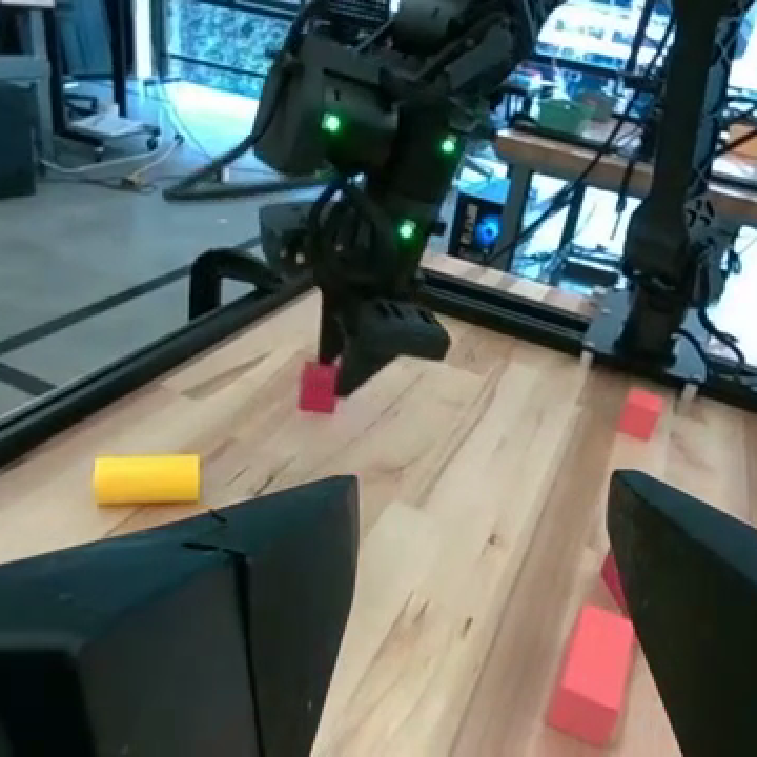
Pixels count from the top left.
Operator: Laying a cloth over one half of the frame, right or left, which half leaves the orange block @ (598, 659) covered?
Robot: right
Operator: In the camera image, which way should you move to go from the orange block @ (598, 659) toward the yellow block @ (154, 480), left or right?
Robot: left
Operator: From the camera's view, which way, left or right, would the gripper need to slide to meet the yellow block @ (154, 480)?
Robot: left
Operator: With a gradient filter shading the lower part of the frame, which of the orange block @ (598, 659) or the yellow block @ (154, 480) receives heavier shading?
Robot: the orange block
